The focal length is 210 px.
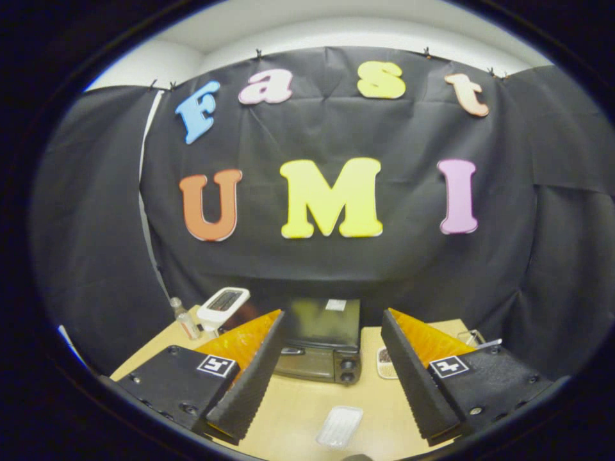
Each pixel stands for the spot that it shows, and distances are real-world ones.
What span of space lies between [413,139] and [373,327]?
2.622ft

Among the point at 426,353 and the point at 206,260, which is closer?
the point at 426,353

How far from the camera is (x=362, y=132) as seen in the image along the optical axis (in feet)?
2.083

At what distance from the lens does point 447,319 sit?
2.075 ft

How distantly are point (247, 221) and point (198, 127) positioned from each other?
1.949ft

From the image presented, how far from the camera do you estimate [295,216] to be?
724 millimetres

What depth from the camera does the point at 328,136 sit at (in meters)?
0.663

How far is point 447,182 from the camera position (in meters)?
0.567

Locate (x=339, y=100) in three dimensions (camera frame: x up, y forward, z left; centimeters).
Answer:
(56.5, 62.4, -9.6)

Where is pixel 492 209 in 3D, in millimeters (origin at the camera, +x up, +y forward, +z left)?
(96, 530, -682)

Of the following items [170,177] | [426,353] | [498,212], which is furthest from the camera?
[170,177]

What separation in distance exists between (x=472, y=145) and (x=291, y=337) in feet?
2.965

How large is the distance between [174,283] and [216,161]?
2.335 ft

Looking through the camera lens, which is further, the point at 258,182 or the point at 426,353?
the point at 258,182

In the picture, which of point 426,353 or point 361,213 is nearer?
point 426,353

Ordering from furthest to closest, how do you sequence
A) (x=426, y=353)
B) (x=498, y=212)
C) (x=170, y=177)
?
(x=170, y=177) > (x=498, y=212) > (x=426, y=353)

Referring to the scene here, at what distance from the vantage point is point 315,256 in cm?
72.0

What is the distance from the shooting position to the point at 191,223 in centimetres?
80.0

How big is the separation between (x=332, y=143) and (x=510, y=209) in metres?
0.764

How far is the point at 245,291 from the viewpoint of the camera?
0.692 meters

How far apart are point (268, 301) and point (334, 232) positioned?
0.411m

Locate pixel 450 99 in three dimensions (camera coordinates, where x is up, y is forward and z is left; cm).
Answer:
(61.3, 49.1, -53.2)

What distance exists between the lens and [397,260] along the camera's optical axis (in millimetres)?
656
